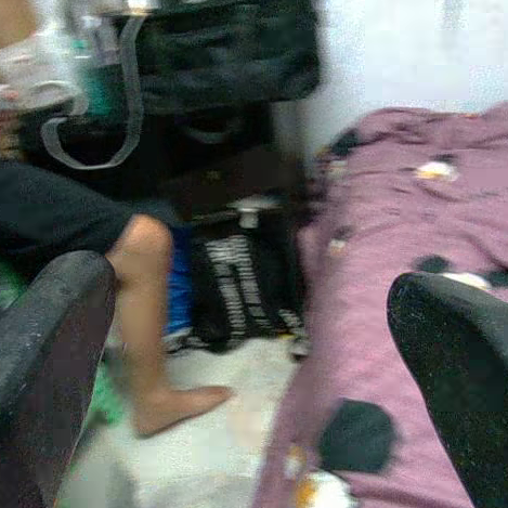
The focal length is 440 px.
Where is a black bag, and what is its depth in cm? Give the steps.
Position in the image: (228, 50)
Edge pixels: (138, 55), (316, 55)
Size in the image = 316 - 138 = 178 px
True size: about 38.1 cm
Distance = focal length * true size / size in the image = 440 * 38.1 / 178 = 94.2 cm
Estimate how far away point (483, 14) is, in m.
1.087
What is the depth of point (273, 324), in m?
1.217
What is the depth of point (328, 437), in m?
0.440
